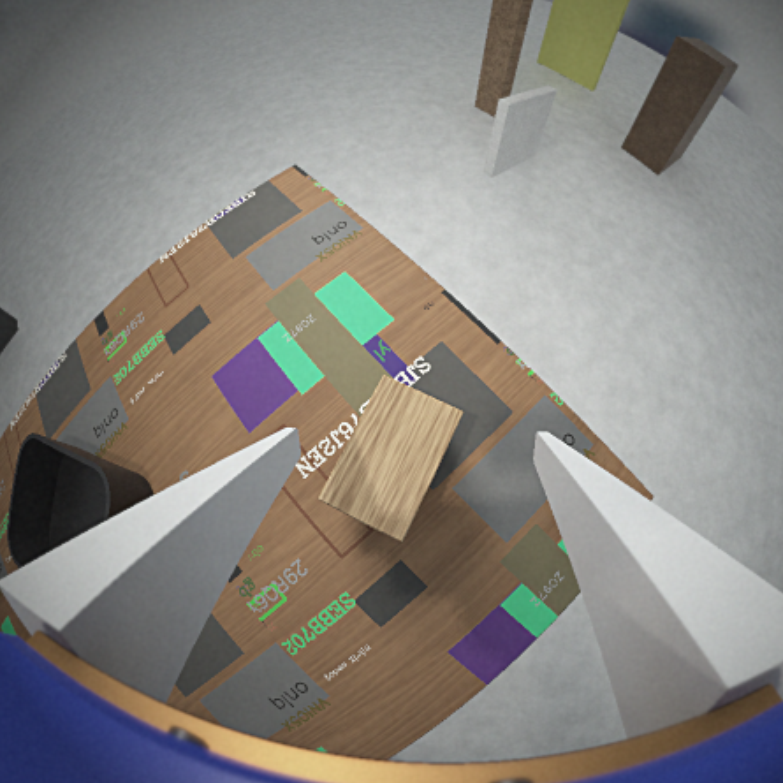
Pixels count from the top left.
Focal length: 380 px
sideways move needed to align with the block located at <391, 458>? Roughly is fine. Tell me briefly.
Probably 17 millimeters left.

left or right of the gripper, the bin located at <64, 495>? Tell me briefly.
Going by the photo, left.

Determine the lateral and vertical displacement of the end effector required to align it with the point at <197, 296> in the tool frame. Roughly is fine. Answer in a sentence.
222 millimeters left and 60 millimeters up should do it.

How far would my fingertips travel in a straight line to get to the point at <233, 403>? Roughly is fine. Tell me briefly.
Looks like 207 millimeters.

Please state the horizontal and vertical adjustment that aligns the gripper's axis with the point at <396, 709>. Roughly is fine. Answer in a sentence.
Shift it 23 millimeters left and 227 millimeters down.

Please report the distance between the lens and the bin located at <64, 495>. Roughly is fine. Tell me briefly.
Approximately 224 millimeters.

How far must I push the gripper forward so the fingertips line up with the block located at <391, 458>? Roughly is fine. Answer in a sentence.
I'd say 53 millimeters.

